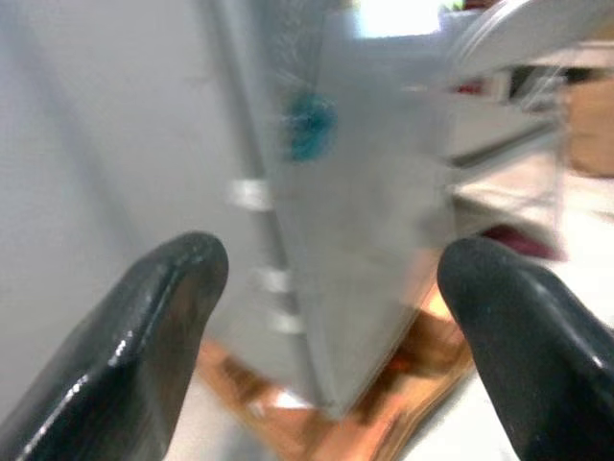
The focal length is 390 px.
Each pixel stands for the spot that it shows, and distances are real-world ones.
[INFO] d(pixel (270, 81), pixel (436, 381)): 74 cm.
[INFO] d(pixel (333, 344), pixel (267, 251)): 18 cm.
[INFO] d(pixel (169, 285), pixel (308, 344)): 48 cm.
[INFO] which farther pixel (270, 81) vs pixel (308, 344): Pixel (308, 344).
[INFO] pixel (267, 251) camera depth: 46 cm.
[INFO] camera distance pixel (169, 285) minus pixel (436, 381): -77 cm.
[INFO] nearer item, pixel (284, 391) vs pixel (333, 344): Pixel (333, 344).
